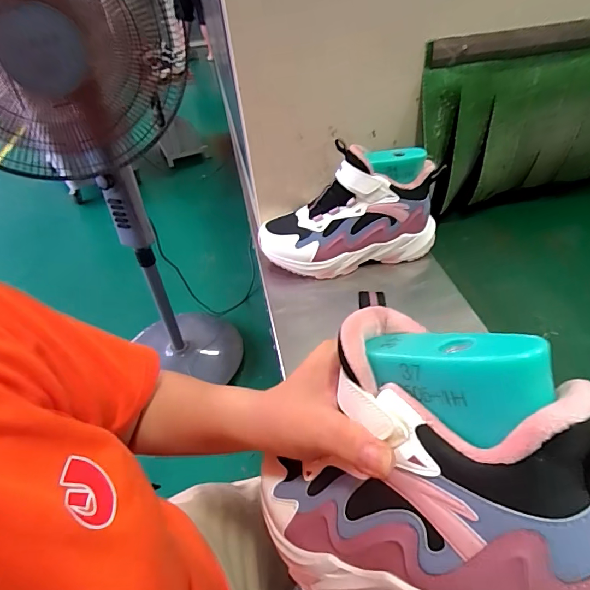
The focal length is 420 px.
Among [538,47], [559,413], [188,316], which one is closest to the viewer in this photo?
[559,413]

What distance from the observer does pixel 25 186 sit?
2.256 meters

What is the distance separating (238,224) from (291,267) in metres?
1.515

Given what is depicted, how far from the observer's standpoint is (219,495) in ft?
1.780

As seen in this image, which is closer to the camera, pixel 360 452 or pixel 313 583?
pixel 360 452

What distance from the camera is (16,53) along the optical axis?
65.2 centimetres

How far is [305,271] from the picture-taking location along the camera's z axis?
55.3 centimetres

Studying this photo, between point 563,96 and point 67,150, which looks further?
point 67,150

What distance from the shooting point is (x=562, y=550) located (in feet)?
0.512

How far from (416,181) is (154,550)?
18.16 inches

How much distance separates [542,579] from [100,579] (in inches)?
8.37

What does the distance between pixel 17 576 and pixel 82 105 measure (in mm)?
909

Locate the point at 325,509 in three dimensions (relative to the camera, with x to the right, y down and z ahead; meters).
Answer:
(0.018, 0.127, 0.247)

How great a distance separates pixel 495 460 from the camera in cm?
16.8

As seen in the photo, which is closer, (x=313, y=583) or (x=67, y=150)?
(x=313, y=583)

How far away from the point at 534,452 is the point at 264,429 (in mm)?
169

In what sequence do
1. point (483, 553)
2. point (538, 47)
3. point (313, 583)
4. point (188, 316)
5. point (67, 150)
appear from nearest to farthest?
point (483, 553)
point (313, 583)
point (538, 47)
point (67, 150)
point (188, 316)

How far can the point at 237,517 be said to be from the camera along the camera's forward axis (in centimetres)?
52.2

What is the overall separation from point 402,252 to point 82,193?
2.225 meters

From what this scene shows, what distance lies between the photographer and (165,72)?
2.406m

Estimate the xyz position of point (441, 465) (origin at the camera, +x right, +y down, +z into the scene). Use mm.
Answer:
(64, 75, 183)

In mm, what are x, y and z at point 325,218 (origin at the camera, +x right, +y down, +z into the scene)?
(39, -98, 537)

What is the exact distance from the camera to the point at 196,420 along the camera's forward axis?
1.085ft
